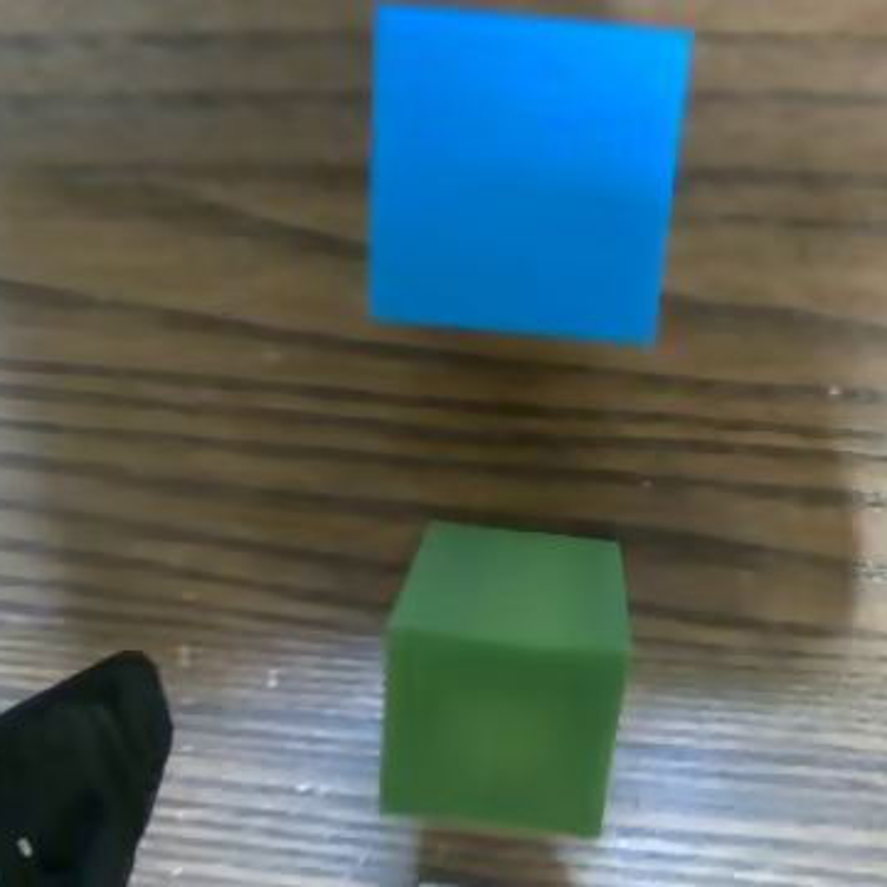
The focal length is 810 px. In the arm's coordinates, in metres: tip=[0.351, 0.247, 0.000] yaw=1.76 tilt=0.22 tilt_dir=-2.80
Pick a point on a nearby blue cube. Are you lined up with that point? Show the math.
Nearby blue cube: at (526, 171)
Spot straight below the gripper: (535, 699)
Gap right in the image ≈ -0.002 m
Gap up in the image ≈ 0.060 m
Image right, in the arm's axes = (cos(yaw), sin(yaw)) = (cos(1.76), sin(1.76)) = (-0.188, 0.982)
Image up, in the arm's axes = (-sin(yaw), cos(yaw)) = (-0.982, -0.188)
Move = gap right × image right + gap up × image up = -0.002 × (-0.188, 0.982) + 0.060 × (-0.982, -0.188) = (-0.059, -0.013) m
Goal = tip + move = (0.351, 0.247) + (-0.059, -0.013) = (0.292, 0.234) m
Distance to move = √((-0.059)² + (-0.013)²) = 0.060 m
Lined up (within 0.02 m)? 0.060 ≥ 0.02, so no
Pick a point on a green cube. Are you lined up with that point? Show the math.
Green cube: at (506, 678)
Spot straight below the gripper: (535, 699)
Gap right in the image ≈ -0.002 m
Gap up in the image ≈ 0.009 m
Image right, in the arm's axes = (cos(yaw), sin(yaw)) = (cos(1.76), sin(1.76)) = (-0.188, 0.982)
Image up, in the arm's axes = (-sin(yaw), cos(yaw)) = (-0.982, -0.188)
Move = gap right × image right + gap up × image up = -0.002 × (-0.188, 0.982) + 0.009 × (-0.982, -0.188) = (-0.008, -0.004) m
Goal = tip + move = (0.351, 0.247) + (-0.008, -0.004) = (0.343, 0.243) m
Distance to move = √((-0.008)² + (-0.004)²) = 0.009 m
Lined up (within 0.02 m)? 0.009 < 0.02, so yes
